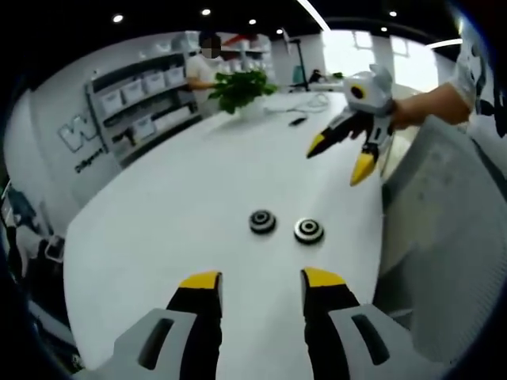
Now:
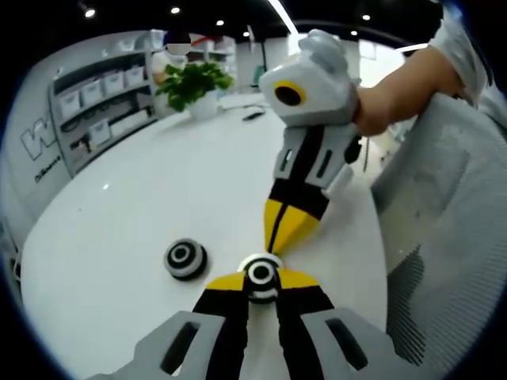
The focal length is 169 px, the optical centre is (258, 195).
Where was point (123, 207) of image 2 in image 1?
[200, 192]
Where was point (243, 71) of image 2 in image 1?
[281, 70]
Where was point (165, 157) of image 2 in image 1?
[228, 155]
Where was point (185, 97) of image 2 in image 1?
[236, 102]
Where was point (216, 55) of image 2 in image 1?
[252, 53]
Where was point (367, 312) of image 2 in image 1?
[367, 258]
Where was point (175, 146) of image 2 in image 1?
[234, 145]
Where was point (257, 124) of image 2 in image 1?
[301, 130]
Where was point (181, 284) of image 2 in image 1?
[258, 237]
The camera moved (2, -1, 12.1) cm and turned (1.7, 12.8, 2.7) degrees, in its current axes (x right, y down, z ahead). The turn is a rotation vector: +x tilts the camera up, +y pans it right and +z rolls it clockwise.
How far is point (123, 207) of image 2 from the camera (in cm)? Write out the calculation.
Same point in image 1: (200, 192)
Lens distortion: too large to triangulate
Depth by eye: about 23.4 cm
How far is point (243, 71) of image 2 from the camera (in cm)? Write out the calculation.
Same point in image 1: (281, 70)
Lens distortion: too large to triangulate
Depth by eye: about 399.1 cm
